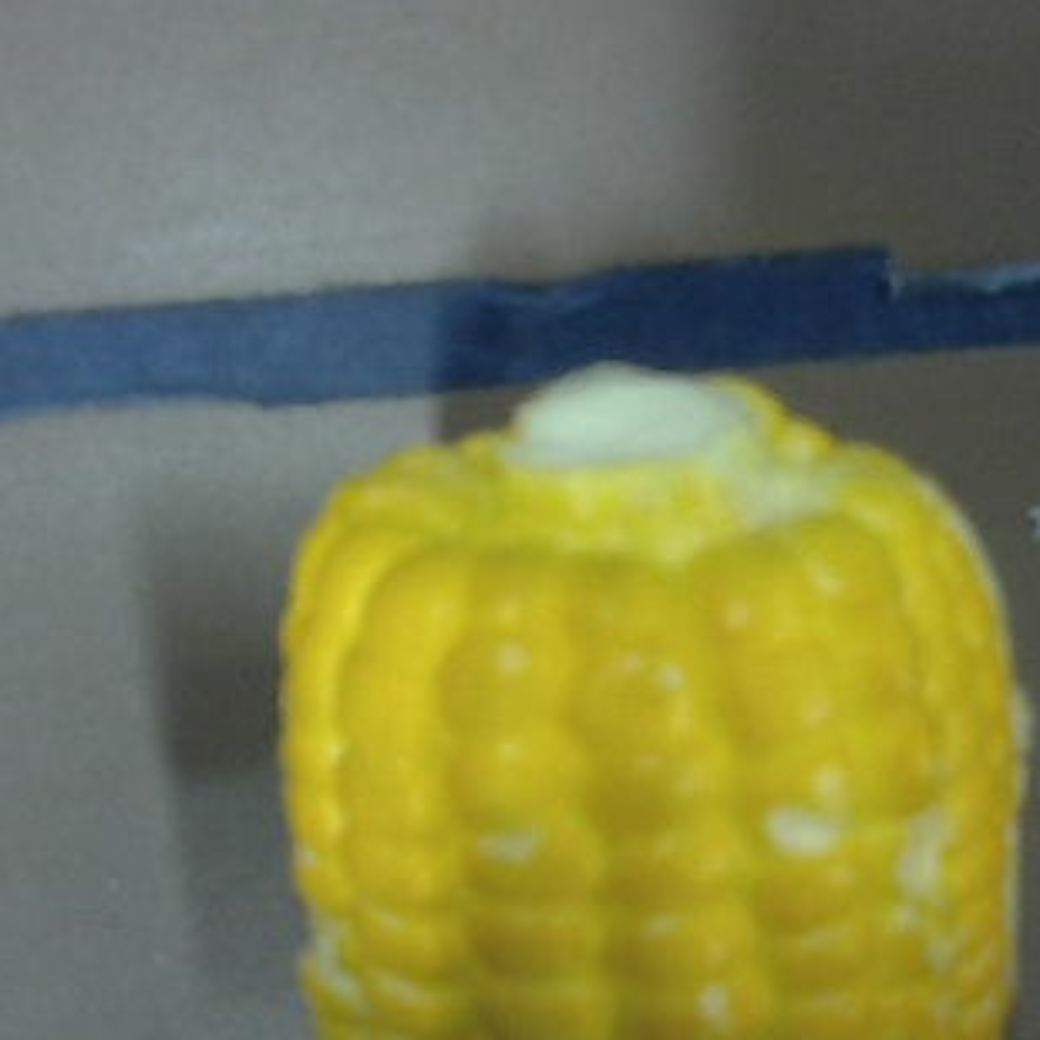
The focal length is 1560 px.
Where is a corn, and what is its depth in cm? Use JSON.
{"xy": [654, 718], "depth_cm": 9.7}
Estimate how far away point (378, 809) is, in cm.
10.2
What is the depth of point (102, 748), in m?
0.159
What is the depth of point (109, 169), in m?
0.141
